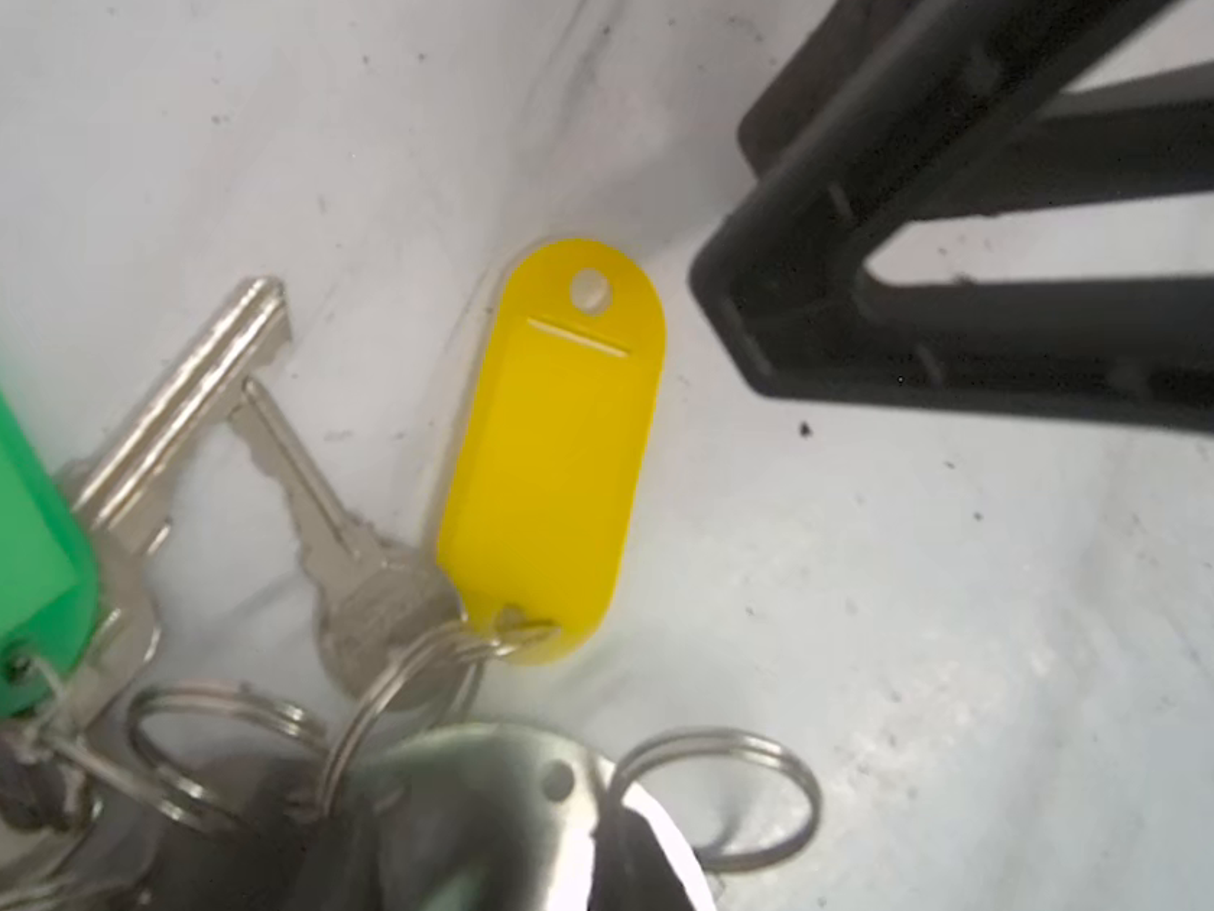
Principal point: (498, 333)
[request] What is the position of the silver key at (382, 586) expressed in the camera frame? Axes: x right, y down, z forward. Answer in millimetres.
[reply] (-12, 29, 113)
[request] What are the coordinates, in millimetres, of the yellow outer tag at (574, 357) in a camera-centered frame with axes x right, y down, z forward?
[reply] (10, 5, 120)
